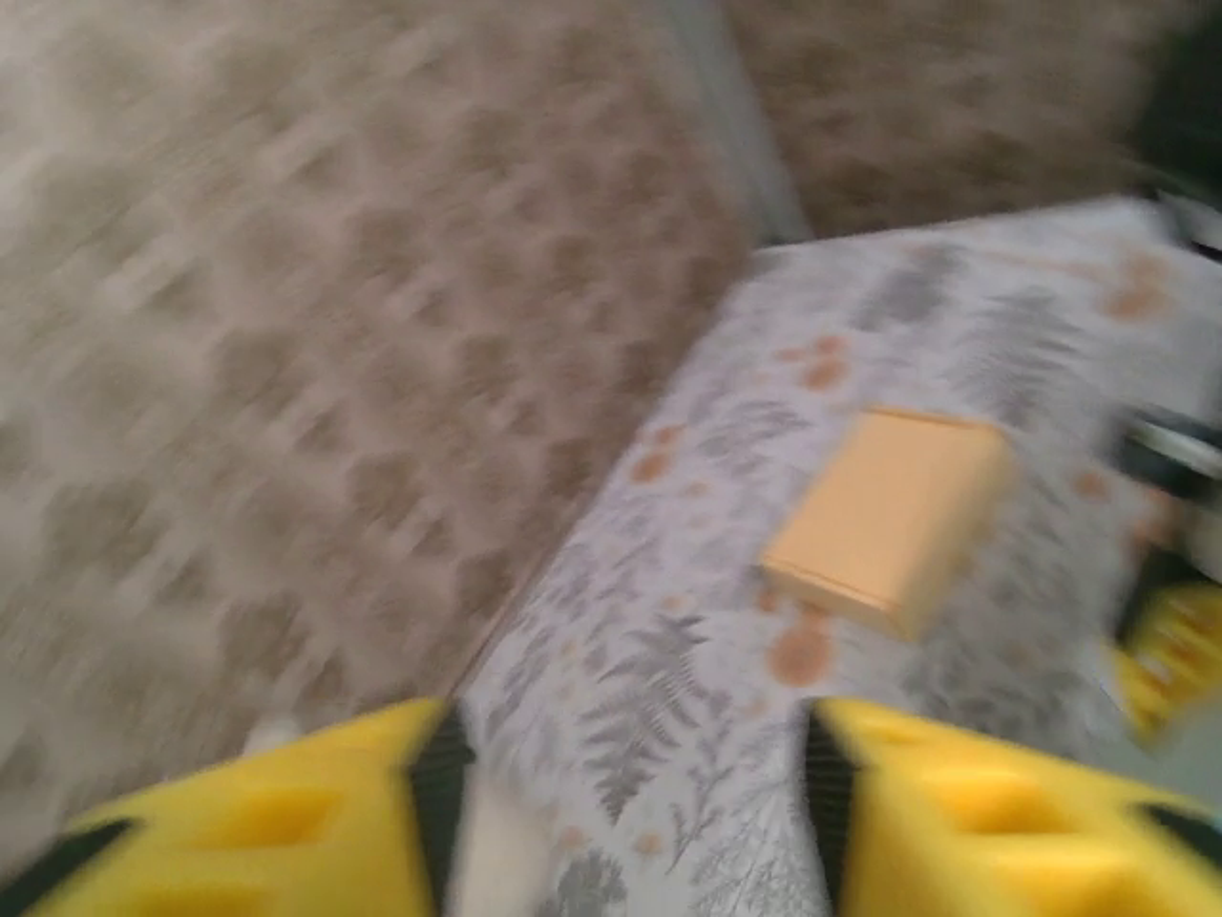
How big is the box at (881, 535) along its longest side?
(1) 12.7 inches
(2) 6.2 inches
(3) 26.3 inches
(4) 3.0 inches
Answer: (2) 6.2 inches
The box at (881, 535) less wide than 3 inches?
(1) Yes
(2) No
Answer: (2) No
